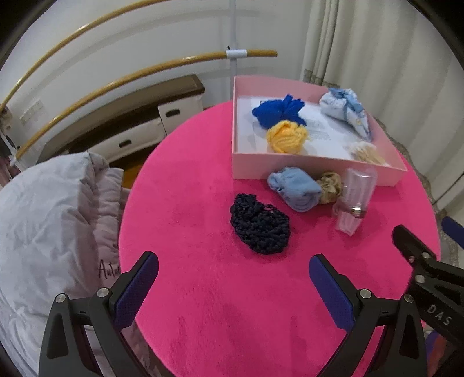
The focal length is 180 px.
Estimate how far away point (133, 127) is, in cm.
123.5
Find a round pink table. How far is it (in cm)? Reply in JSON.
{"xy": [203, 261], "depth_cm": 23.6}
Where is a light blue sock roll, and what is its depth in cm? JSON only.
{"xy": [295, 186], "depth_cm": 24.3}
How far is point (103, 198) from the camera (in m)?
0.573
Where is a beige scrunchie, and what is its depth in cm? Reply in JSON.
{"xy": [329, 187], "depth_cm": 25.3}
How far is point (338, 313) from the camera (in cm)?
6.9
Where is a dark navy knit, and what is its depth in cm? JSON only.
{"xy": [260, 229], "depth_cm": 24.2}
